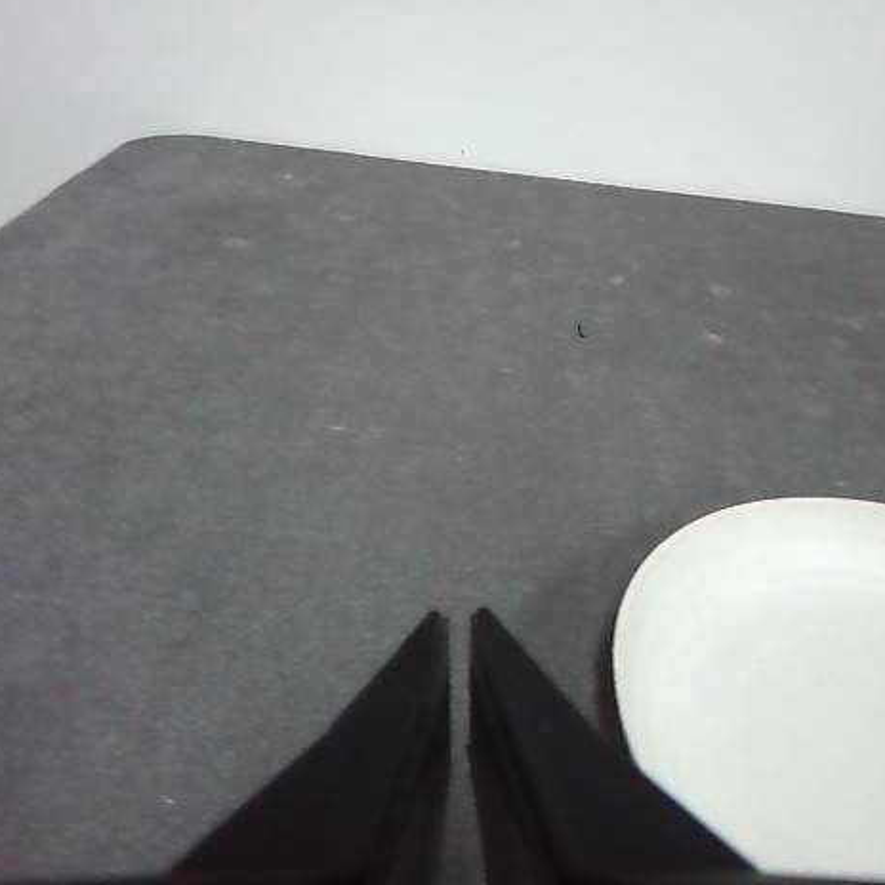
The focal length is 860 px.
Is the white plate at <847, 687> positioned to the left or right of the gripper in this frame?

right

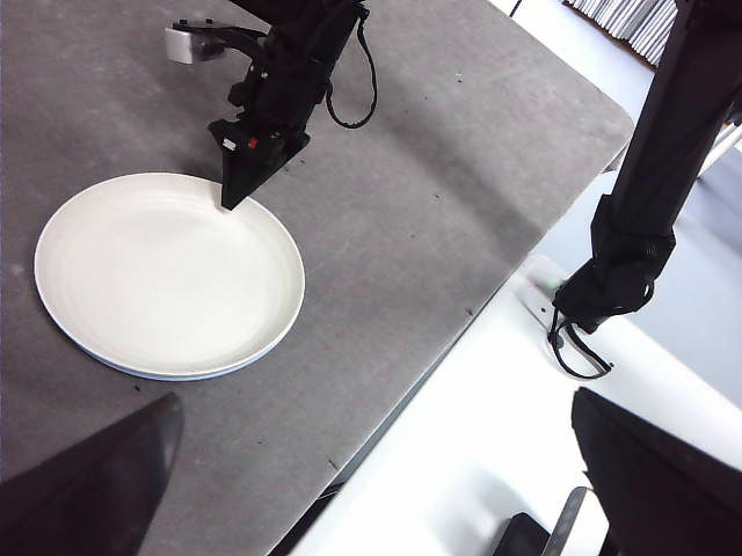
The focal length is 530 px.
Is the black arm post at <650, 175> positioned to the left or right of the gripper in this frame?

right

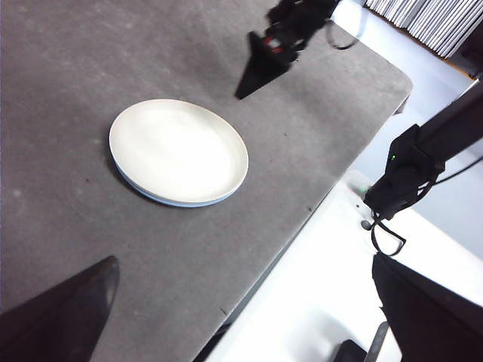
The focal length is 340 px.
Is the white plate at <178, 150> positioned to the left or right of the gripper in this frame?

left

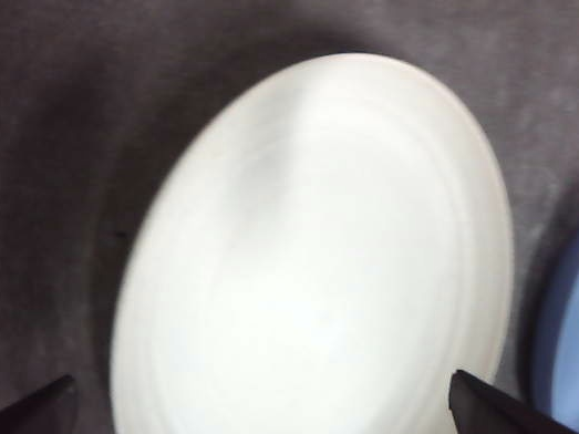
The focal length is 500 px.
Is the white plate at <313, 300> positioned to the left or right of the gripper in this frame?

right

